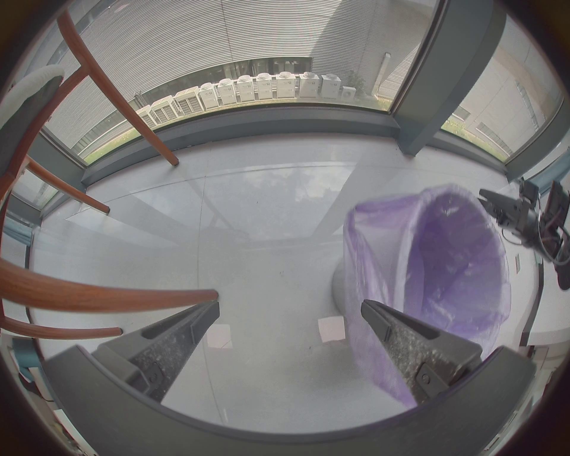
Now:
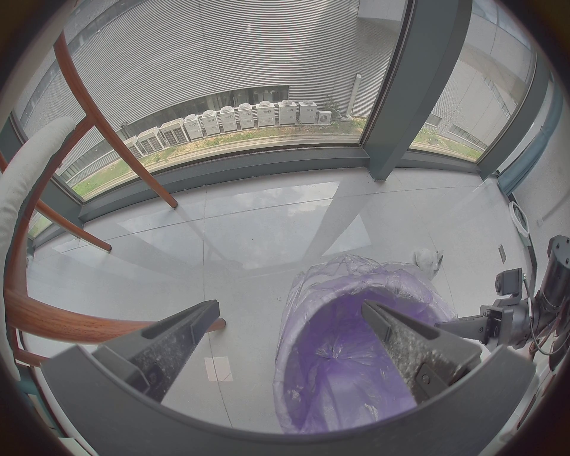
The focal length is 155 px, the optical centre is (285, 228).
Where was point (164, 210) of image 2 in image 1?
[164, 169]
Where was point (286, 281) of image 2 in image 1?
[292, 254]
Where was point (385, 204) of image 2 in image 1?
[413, 182]
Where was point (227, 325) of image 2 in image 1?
[221, 298]
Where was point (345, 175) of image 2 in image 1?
[371, 143]
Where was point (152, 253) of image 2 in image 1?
[149, 214]
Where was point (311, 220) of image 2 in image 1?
[329, 187]
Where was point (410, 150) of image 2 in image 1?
[442, 131]
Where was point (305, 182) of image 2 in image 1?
[324, 145]
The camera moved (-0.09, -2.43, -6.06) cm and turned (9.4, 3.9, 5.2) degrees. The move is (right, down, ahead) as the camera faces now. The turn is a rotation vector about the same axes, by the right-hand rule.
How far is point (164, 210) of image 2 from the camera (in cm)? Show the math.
In image 1: (164, 169)
Lens distortion: too large to triangulate
Depth by eye ~ 46.2 cm
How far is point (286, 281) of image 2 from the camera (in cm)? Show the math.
In image 1: (292, 254)
Lens distortion: small
Without the rotation = (292, 254) rotated by (-9.4, -3.9, -5.2) degrees = (285, 281)
Parallax in x = 285 - 286 = -1 px, too small to triangulate
Depth by eye ~ 38.7 cm
